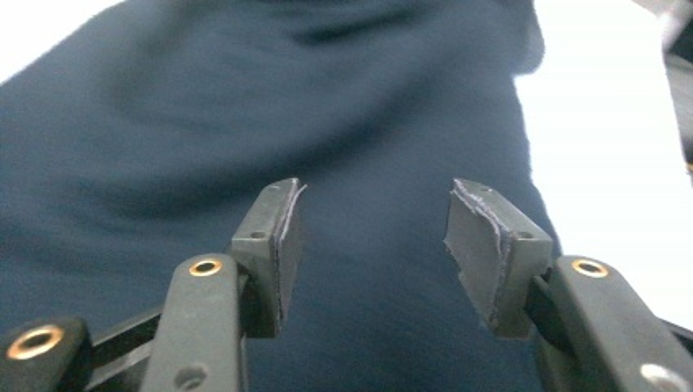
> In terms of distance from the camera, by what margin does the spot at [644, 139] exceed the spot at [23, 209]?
It's 4.7 cm farther away.
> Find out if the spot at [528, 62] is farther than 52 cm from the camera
No.
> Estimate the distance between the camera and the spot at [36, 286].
Depth: 15.1 cm.
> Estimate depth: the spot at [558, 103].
25.0 cm, roughly.
